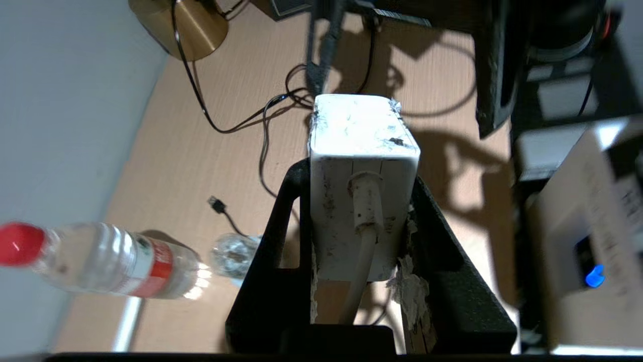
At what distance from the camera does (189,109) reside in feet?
1.82

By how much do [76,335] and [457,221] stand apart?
55.1 centimetres

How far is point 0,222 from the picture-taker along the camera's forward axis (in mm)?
409

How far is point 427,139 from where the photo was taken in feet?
1.36

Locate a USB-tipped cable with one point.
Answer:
(217, 204)

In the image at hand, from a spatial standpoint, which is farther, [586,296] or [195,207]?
[195,207]

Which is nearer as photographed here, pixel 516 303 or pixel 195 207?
pixel 516 303

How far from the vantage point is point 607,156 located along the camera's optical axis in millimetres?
204

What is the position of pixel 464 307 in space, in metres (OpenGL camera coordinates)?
(0.030, -0.026, -0.069)

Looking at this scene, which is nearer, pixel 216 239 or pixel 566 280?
pixel 566 280

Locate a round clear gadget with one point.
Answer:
(234, 254)

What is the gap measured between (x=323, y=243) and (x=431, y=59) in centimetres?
43.6

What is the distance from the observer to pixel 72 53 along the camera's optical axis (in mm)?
469

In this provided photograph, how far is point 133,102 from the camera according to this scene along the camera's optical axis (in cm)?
57.2

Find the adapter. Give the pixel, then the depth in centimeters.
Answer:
(362, 151), 8.5 centimeters

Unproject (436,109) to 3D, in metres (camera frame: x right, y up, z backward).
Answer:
(0.150, 0.098, -0.427)

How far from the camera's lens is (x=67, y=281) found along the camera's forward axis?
11.24 inches

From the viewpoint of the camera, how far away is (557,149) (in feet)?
1.41

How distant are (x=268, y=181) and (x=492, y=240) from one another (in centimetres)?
28.8

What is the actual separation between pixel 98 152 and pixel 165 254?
267 millimetres
